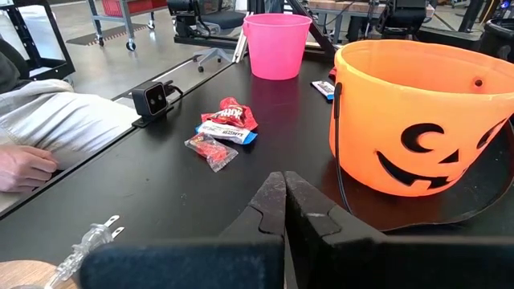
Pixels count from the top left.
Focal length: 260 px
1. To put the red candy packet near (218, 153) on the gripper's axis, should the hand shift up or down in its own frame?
down
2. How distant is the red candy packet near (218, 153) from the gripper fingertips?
~9.3 in
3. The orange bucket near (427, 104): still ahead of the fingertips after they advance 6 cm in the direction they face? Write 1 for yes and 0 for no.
1
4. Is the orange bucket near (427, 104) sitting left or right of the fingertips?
right
